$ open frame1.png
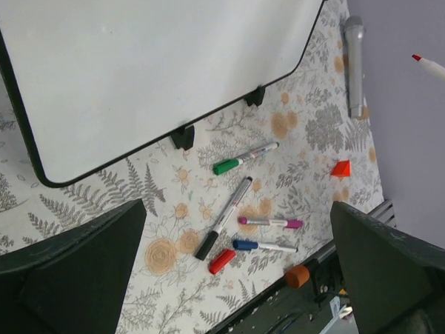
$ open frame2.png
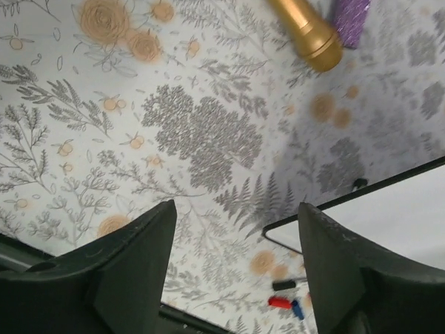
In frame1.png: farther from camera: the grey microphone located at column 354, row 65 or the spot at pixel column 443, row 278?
grey microphone located at column 354, row 65

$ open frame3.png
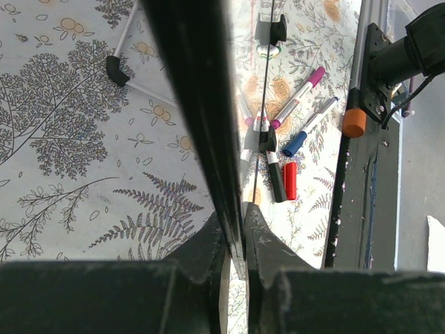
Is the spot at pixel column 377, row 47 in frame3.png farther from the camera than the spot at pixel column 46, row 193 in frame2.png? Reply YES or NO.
YES

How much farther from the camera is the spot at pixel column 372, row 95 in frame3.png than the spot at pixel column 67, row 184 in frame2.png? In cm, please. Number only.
15.1

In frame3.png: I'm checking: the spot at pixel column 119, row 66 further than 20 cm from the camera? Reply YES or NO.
YES

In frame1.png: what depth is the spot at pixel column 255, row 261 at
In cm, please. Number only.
46.3

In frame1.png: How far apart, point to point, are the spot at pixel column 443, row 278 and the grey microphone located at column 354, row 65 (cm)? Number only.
72.7

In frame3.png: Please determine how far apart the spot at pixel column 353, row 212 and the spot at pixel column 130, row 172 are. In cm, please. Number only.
28.6

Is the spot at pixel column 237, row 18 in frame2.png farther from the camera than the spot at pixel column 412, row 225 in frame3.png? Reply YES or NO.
NO

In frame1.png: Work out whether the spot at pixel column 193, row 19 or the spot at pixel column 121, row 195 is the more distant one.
spot at pixel column 121, row 195

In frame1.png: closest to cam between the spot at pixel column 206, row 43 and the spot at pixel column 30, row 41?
spot at pixel column 30, row 41

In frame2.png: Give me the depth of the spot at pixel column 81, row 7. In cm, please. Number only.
29.2

